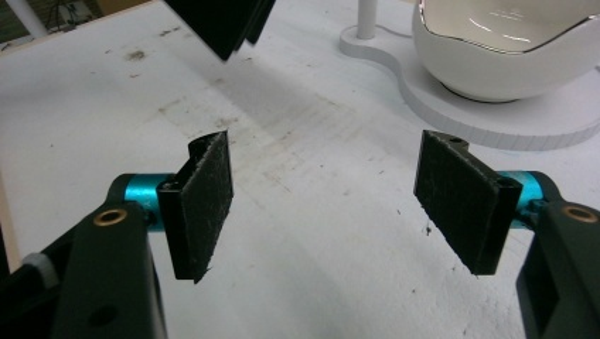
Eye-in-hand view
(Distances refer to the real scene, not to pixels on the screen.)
Straight-line distance, the spot at (396,157) to the spot at (439,254): 8.1 centimeters.
Relative to the camera, the spot at (16,235) sits at a depth of 22.0 centimeters.
The z-distance from the camera to the spot at (396,157) is 23.4 centimeters.
The spot at (19,232) and the spot at (70,40) sit about 36.0 centimeters from each other.
The camera is separated from the spot at (439,254) by 17.9 centimeters.
In the depth comparison of the spot at (488,37) and the spot at (70,40), the closer one is the spot at (488,37).
Of the spot at (19,232) and the spot at (446,165), the camera is closer to the spot at (446,165).
